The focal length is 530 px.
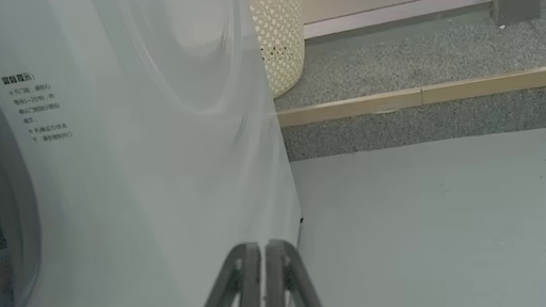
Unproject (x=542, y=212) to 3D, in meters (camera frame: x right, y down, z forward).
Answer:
(0.414, 0.091, 0.809)

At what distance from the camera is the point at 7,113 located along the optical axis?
13.30 inches

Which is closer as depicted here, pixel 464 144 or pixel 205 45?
pixel 205 45

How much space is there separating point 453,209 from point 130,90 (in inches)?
25.48

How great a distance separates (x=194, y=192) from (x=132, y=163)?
0.106 m

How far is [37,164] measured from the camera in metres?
0.357

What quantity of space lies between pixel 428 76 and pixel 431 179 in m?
0.220

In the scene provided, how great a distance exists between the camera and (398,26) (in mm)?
1243

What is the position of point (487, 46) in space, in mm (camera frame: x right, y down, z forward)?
(439, -219, 1095)

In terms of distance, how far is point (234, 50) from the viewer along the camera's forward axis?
2.097 feet

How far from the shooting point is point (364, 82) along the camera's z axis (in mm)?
1086

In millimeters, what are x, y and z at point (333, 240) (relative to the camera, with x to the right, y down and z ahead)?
(99, 145, 871)

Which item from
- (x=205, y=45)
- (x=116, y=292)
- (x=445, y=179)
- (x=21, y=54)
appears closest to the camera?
(x=21, y=54)

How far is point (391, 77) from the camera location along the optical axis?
3.551 ft

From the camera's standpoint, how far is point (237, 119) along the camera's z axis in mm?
614

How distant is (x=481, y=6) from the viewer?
1.193 meters

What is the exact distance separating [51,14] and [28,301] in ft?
0.761

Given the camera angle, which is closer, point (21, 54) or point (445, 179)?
point (21, 54)

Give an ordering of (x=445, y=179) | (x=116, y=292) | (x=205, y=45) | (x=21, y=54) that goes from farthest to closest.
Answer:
(x=445, y=179), (x=205, y=45), (x=116, y=292), (x=21, y=54)

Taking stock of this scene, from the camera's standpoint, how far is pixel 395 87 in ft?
3.414

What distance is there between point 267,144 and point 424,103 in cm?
42.4

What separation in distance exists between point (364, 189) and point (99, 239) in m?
0.662

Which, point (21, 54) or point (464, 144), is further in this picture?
point (464, 144)
